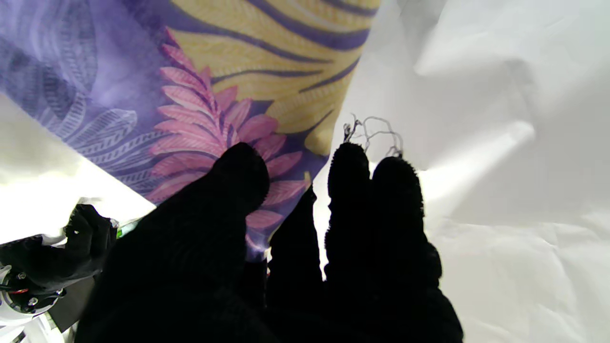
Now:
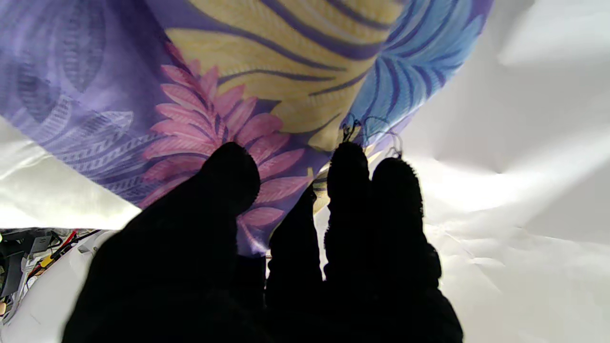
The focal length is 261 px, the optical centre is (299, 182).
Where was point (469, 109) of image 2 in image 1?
[396, 114]
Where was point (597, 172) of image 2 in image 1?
[500, 164]
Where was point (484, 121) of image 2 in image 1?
[409, 125]
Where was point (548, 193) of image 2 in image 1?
[466, 185]
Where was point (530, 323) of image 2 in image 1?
[463, 304]
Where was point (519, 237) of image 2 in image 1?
[447, 227]
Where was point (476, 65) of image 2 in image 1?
[399, 75]
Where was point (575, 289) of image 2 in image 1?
[494, 268]
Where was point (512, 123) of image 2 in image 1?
[431, 125]
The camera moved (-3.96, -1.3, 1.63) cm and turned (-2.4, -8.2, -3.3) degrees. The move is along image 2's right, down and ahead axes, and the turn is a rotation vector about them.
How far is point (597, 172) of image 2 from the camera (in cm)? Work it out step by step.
Same point in image 1: (500, 164)
Lens distortion: too large to triangulate
Depth by eye ≈ 45.8 cm
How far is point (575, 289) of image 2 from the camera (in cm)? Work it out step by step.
Same point in image 1: (494, 268)
Lens distortion: too large to triangulate
Depth by eye ≈ 48.6 cm
